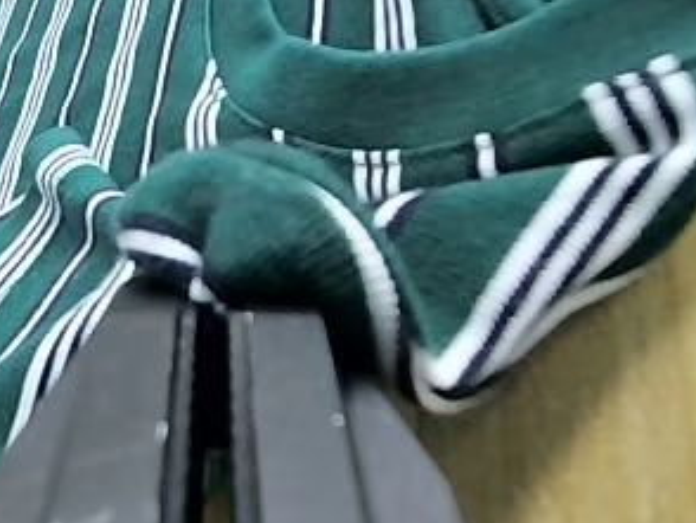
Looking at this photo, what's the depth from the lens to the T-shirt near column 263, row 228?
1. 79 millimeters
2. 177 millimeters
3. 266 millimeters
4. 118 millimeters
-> 1
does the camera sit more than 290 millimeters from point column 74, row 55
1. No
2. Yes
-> 1
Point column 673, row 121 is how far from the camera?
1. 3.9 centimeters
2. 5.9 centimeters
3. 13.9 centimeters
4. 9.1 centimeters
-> 4
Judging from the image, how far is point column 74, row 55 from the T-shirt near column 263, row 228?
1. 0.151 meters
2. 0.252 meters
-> 1
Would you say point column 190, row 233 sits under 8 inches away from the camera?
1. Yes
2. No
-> 1
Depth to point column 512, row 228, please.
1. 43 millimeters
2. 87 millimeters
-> 2
